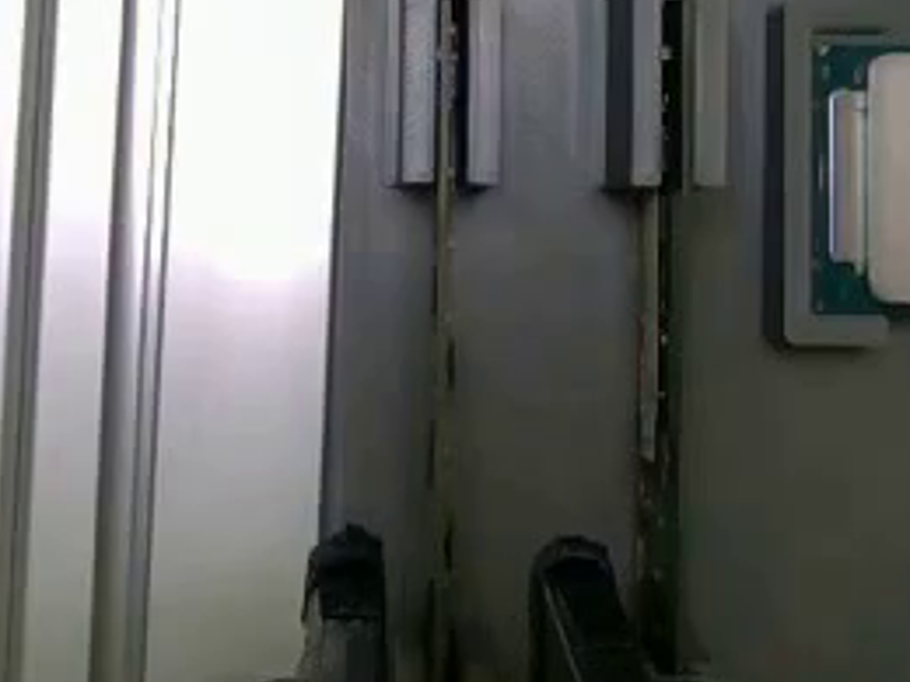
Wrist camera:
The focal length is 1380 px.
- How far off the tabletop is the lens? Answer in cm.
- 24.4 cm
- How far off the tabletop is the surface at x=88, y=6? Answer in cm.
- 0.0 cm
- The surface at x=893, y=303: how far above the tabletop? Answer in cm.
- 1.9 cm
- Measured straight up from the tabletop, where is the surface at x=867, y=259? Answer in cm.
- 2.0 cm
